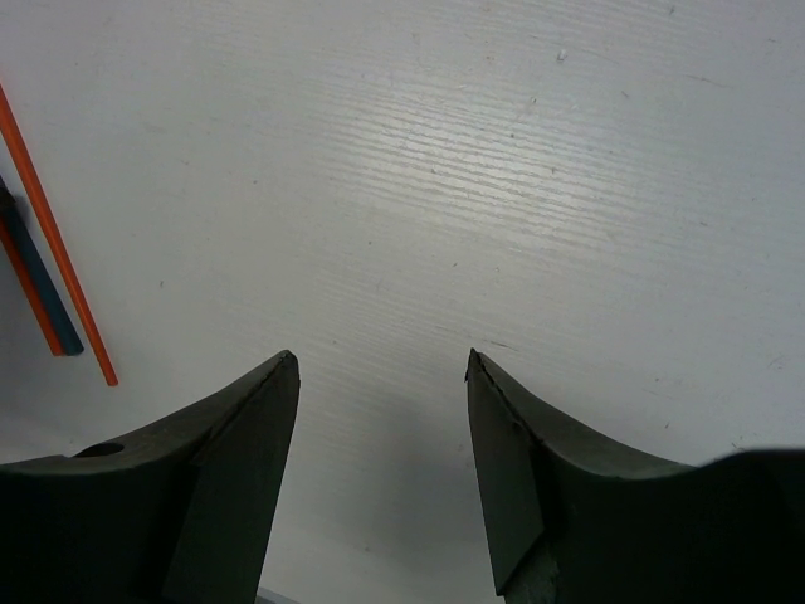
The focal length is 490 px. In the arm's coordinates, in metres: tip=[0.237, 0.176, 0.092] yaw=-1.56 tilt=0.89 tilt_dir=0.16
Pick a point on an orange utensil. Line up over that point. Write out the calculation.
Orange utensil: pixel (57, 239)
Going straight down, the gripper lands at: (421, 343)
Offset right in the image ≈ -0.195 m
Offset up in the image ≈ 0.051 m
Image right, in the arm's axes = (cos(yaw), sin(yaw)) = (cos(-1.56), sin(-1.56)) = (0.011, -1.000)
Image up, in the arm's axes = (-sin(yaw), cos(yaw)) = (1.000, 0.011)
Move = offset right × image right + offset up × image up = -0.195 × (0.011, -1.000) + 0.051 × (1.000, 0.011) = (0.049, 0.196) m
Goal = tip + move = (0.237, 0.176) + (0.049, 0.196) = (0.286, 0.372) m
Length of the move = √(0.049² + 0.196²) = 0.202 m
Lined up before the move (within 0.02 m)? 0.202 ≥ 0.02, so no
